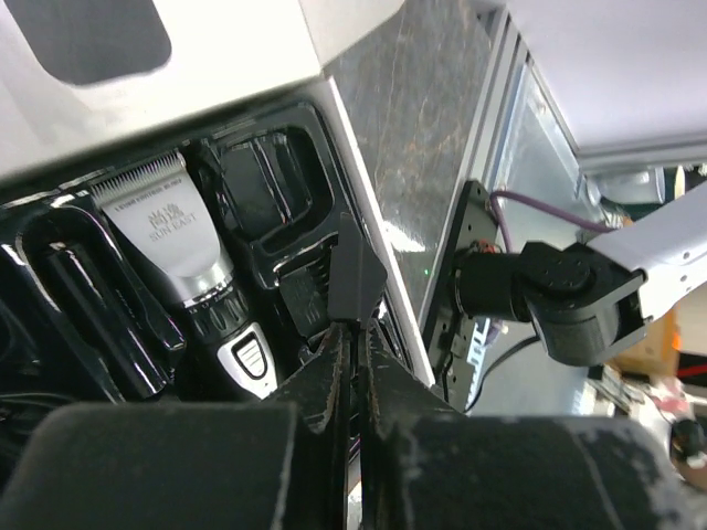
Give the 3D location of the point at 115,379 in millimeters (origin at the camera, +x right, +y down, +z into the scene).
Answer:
(-91, 42, 160)

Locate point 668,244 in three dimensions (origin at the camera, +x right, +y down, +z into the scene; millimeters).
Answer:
(223, -16, 309)

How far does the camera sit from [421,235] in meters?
0.38

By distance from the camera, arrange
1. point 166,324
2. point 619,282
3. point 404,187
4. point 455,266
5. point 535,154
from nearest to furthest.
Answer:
point 166,324 < point 619,282 < point 404,187 < point 455,266 < point 535,154

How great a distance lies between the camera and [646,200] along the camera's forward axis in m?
0.65

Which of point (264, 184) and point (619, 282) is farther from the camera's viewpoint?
point (619, 282)

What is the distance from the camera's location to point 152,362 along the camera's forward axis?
0.559 feet

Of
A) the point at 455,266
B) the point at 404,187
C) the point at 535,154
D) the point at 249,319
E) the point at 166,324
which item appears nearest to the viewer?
the point at 166,324

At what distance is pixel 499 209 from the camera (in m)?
0.45

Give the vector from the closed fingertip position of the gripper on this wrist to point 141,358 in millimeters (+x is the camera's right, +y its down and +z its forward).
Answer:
(-83, 17, 17)

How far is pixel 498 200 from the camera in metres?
0.48

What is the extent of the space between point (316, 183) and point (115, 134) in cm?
10.4

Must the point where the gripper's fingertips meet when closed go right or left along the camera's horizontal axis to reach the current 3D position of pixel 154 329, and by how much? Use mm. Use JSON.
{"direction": "left", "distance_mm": 79}

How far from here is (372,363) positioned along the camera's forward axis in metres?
0.10

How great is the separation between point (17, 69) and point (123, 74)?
30mm

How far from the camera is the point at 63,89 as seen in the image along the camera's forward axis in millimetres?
134

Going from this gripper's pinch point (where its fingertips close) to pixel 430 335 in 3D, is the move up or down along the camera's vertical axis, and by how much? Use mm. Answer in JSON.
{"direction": "down", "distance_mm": 42}

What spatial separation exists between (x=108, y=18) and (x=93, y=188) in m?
0.06

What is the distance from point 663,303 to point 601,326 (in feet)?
0.19

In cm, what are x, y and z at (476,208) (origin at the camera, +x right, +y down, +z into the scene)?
(11.4, -5.7, 42.4)

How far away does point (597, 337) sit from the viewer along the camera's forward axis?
31.2cm

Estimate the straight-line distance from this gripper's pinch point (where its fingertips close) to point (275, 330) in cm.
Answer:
7.8

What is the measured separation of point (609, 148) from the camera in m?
0.62

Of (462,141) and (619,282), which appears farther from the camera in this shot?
(462,141)

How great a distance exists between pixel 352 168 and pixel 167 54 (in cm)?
10.4

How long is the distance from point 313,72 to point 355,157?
0.154 feet

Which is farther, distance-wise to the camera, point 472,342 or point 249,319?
point 472,342
